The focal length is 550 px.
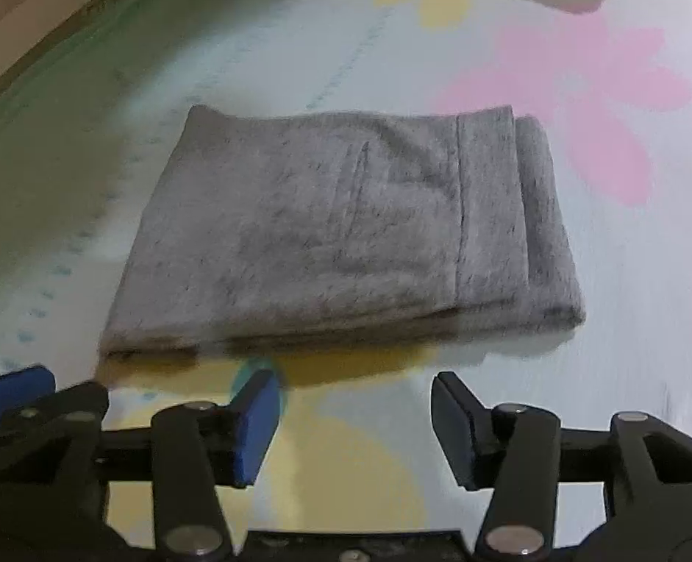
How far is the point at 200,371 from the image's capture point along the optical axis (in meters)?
0.319

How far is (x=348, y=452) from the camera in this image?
275mm

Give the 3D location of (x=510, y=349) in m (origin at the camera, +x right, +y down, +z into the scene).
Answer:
(0.091, 0.039, 0.294)

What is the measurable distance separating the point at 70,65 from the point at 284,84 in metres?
0.416

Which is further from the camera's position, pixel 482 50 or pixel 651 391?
pixel 482 50

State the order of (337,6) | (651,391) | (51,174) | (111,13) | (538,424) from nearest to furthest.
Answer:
(538,424), (651,391), (51,174), (337,6), (111,13)

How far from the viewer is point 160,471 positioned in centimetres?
7.3

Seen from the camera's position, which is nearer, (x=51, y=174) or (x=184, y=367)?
(x=184, y=367)

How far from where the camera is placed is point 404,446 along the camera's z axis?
10.66 inches

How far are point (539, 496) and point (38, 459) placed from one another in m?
0.077

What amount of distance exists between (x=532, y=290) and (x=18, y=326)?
1.256 ft

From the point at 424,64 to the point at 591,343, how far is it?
321 mm

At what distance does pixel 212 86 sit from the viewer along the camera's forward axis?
55.0 centimetres

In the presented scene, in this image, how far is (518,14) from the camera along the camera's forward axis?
20.37 inches

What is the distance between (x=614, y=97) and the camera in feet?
1.329

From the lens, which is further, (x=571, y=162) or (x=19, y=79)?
(x=19, y=79)

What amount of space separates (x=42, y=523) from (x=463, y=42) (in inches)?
21.25

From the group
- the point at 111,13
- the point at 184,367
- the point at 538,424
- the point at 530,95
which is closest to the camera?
the point at 538,424

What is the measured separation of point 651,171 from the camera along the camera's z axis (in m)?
0.348

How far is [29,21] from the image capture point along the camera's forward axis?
2.069ft

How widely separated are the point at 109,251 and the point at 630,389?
388 millimetres

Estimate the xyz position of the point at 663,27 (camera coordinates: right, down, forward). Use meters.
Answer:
(0.332, -0.261, 0.456)

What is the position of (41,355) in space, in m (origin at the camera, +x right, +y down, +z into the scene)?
(-0.228, 0.058, 0.363)
